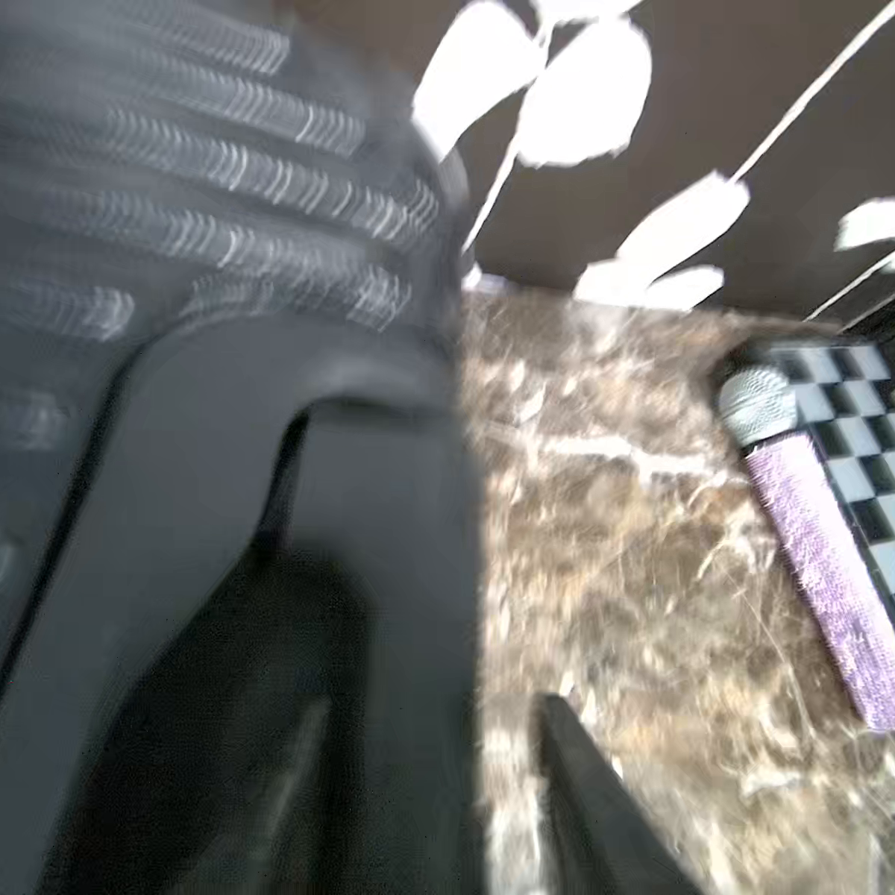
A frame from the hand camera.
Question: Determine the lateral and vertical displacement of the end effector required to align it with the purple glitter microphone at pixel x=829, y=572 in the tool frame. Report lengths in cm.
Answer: 28.1 cm right / 14.9 cm down

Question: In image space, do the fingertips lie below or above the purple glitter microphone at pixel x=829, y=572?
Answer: below

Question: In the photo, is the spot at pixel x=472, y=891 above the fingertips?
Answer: no

